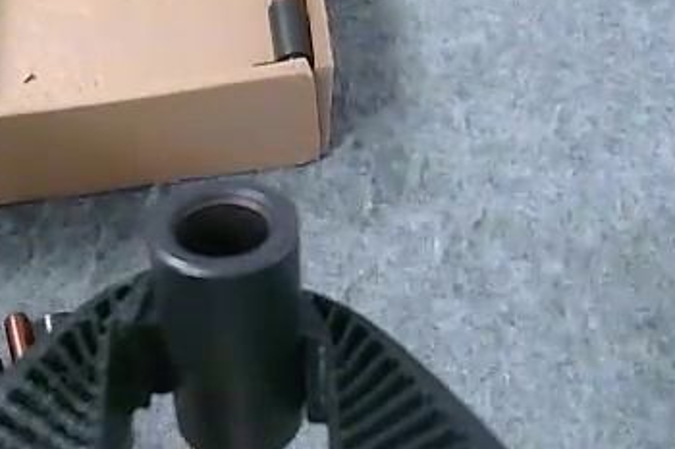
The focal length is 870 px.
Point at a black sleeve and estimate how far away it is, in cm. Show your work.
Pixel: (228, 316)
Opposite edges: (159, 327), (304, 319)
Size in the image = √((304 - 159)² + (327 - 319)²) = 145 px
Real size ≈ 2.0 cm
Depth = focal length · real size / size in the image = 870 · 2.0 / 145 = 12.0 cm
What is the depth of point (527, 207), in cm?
36.3
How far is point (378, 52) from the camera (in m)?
0.41
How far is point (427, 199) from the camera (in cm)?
36.9
